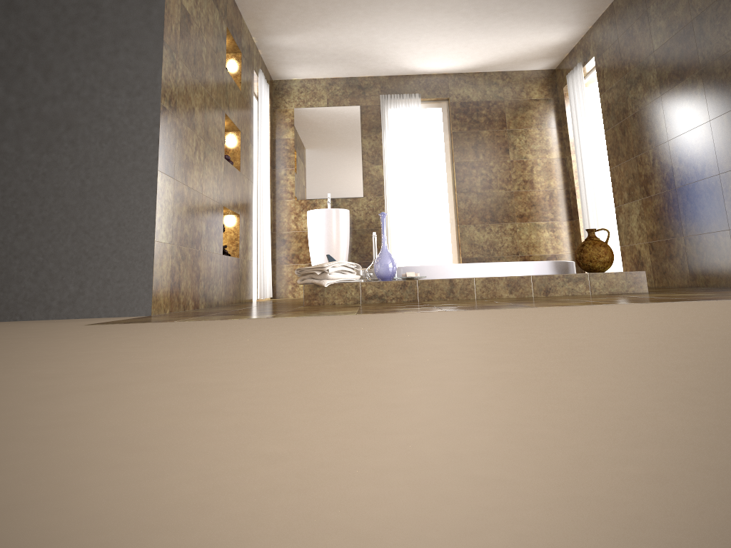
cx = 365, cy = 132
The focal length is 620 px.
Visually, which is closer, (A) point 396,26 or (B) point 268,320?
(B) point 268,320

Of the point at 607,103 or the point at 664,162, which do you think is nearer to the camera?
the point at 664,162

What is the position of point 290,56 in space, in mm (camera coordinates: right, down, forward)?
(-793, -809, 6555)

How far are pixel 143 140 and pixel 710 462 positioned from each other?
314 cm

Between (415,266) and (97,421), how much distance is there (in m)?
3.38

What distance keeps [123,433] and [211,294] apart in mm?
3825

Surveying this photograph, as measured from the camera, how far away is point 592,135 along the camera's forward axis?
6820 mm

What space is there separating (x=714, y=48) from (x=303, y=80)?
14.6 feet

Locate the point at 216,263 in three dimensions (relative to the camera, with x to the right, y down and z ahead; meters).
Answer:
(-1.03, 0.91, 4.28)

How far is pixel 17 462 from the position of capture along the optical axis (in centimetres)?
40

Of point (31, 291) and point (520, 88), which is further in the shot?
point (520, 88)

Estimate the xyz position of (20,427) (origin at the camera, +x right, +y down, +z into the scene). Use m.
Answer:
(-0.29, 0.25, 0.51)

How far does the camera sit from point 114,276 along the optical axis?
3.02 metres

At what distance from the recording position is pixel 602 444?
0.39m

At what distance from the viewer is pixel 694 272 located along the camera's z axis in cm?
434

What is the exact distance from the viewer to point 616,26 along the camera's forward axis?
18.0 feet

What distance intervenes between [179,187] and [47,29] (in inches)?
43.5

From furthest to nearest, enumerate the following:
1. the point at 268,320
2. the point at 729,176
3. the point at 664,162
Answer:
the point at 664,162, the point at 729,176, the point at 268,320

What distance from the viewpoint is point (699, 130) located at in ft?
13.8

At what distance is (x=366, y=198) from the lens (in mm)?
6941

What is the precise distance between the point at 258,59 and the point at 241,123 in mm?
1217

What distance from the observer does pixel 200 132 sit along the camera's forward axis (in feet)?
13.1

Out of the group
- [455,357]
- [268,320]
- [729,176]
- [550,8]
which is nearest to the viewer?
[455,357]
